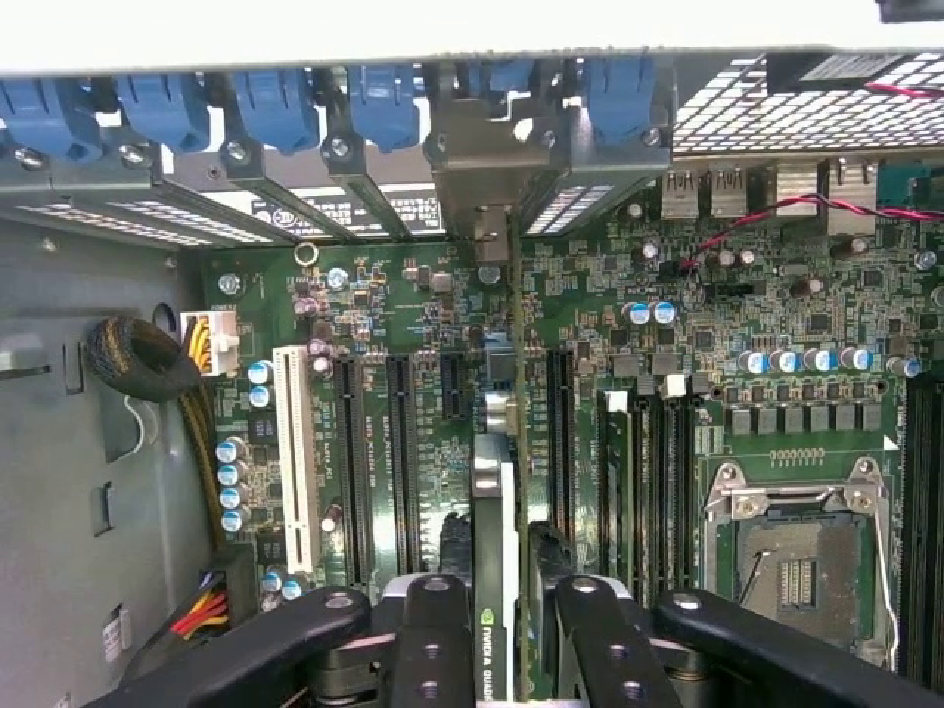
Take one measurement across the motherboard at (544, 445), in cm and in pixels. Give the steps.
Physical size ≈ 27.2 cm
Opposite edges: (221, 473), (907, 415)
Size in the image = sqrt((907 - 221)^2 + (473 - 415)^2) = 688 px
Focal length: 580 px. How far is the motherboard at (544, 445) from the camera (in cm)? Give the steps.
Depth = focal length * physical size / size in the image = 580 * 27.2 / 688 = 22.9 cm
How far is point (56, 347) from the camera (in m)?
0.153
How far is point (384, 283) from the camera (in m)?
0.224
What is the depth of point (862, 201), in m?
0.194
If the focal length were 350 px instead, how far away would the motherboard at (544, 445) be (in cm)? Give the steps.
Depth = focal length * physical size / size in the image = 350 * 27.2 / 688 = 13.8 cm
